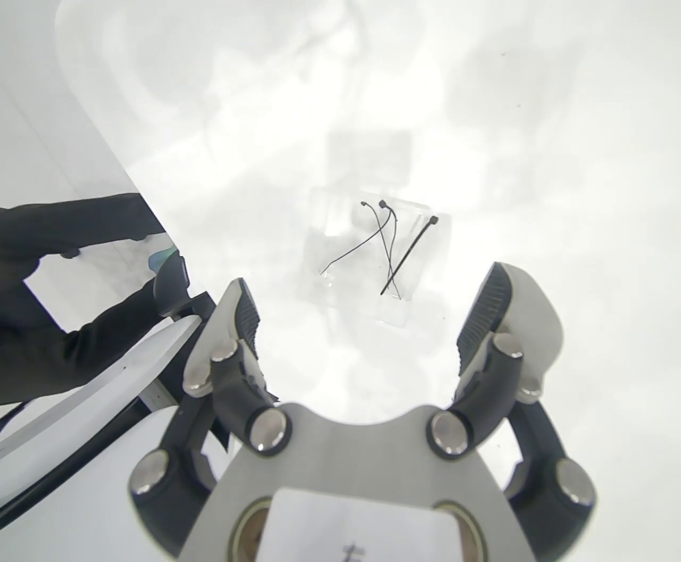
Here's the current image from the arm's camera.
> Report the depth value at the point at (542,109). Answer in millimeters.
Approximately 163 mm.
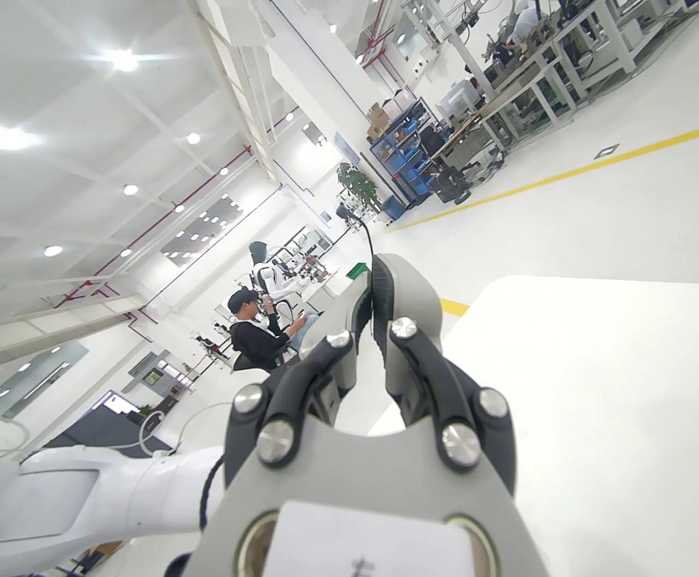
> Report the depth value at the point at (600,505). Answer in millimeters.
Approximately 220 mm.
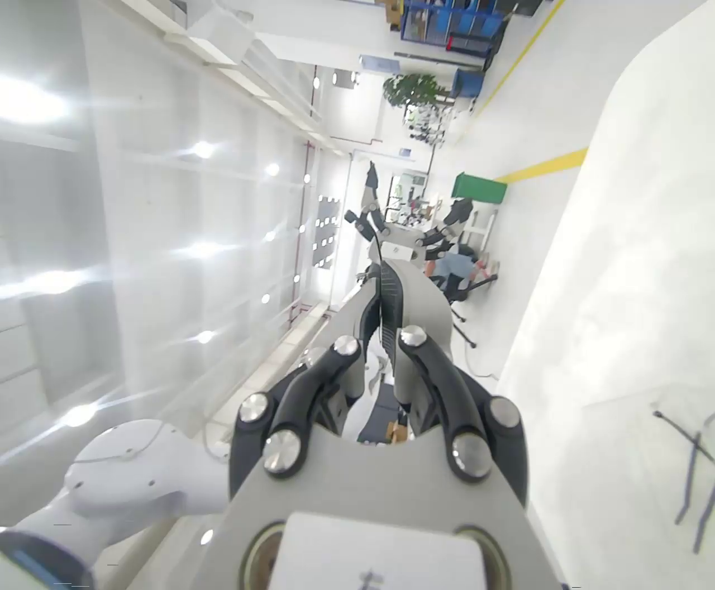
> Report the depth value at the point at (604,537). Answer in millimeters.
Approximately 227 mm.
